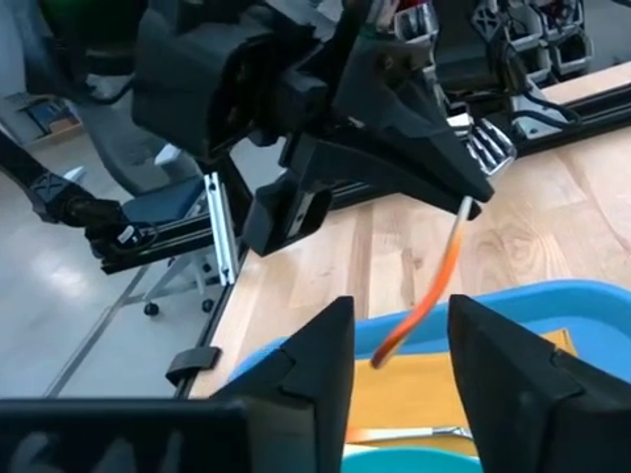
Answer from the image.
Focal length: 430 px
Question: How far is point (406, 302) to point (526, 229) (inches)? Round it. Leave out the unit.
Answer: 6

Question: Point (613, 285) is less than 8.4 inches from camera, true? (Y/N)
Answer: N

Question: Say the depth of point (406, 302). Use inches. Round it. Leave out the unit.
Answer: 16

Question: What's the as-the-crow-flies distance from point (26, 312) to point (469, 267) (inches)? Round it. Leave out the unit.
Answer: 126

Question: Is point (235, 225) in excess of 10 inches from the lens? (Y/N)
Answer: Y

